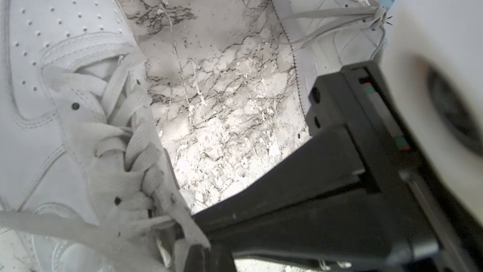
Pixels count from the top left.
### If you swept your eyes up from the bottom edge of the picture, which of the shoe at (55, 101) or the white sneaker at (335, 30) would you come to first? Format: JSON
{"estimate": "the shoe"}

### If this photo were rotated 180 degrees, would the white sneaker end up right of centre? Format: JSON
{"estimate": "no"}

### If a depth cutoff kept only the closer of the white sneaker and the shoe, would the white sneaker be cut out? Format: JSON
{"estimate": "yes"}

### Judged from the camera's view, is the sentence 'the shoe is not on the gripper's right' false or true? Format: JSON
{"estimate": "true"}

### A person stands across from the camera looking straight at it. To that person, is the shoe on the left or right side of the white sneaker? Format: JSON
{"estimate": "right"}

